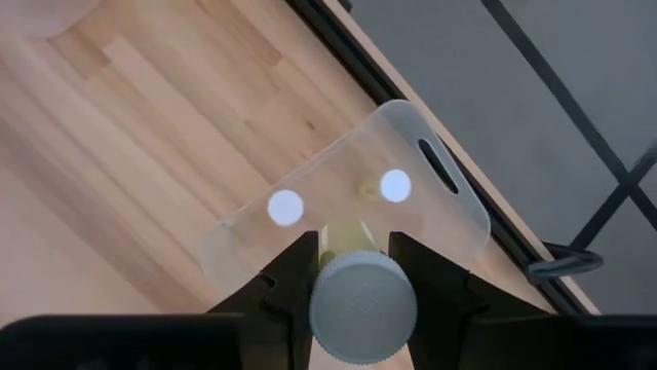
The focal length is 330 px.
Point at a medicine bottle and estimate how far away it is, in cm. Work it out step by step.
Pixel: (361, 298)
Endpoints: (314, 285), (416, 301)
Size in pixels = √((416 − 314)² + (301 − 285)²) = 103 px
Actual size ≈ 2.4 cm
Distance = focal length × actual size / size in pixels = 330 × 2.4 / 103 = 7.7 cm
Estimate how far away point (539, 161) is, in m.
1.339
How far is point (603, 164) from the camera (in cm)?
141.2
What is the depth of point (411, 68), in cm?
122.6
